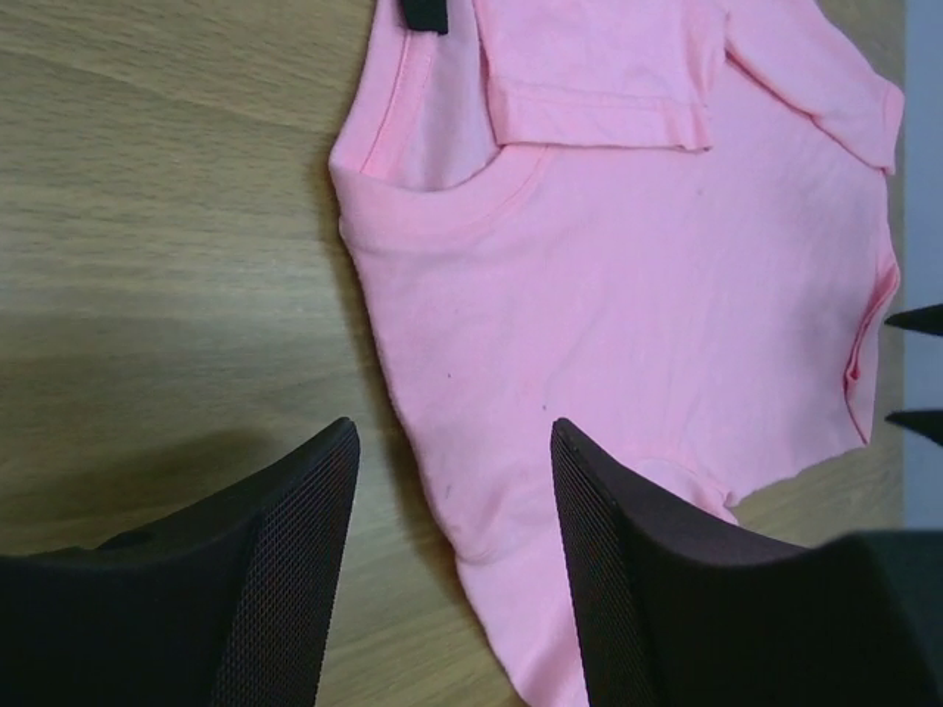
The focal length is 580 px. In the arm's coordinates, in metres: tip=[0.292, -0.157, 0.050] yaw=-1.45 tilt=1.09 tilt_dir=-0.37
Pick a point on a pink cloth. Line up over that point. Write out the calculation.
Pink cloth: pixel (613, 205)
Going straight down, the gripper lands at: (361, 413)
Offset right in the picture ≈ 0.135 m
Offset up in the picture ≈ 0.090 m
Picture right, in the arm's axes = (cos(yaw), sin(yaw)) = (cos(-1.45), sin(-1.45)) = (0.121, -0.993)
Picture up, in the arm's axes = (-sin(yaw), cos(yaw)) = (0.993, 0.121)
Move = offset right × picture right + offset up × picture up = 0.135 × (0.121, -0.993) + 0.090 × (0.993, 0.121) = (0.106, -0.123) m
New position = tip + move = (0.292, -0.157) + (0.106, -0.123) = (0.398, -0.280) m
Length of the move = √(0.106² + (-0.123)²) = 0.162 m
Already lined up (within 0.02 m)? 0.162 ≥ 0.02, so no
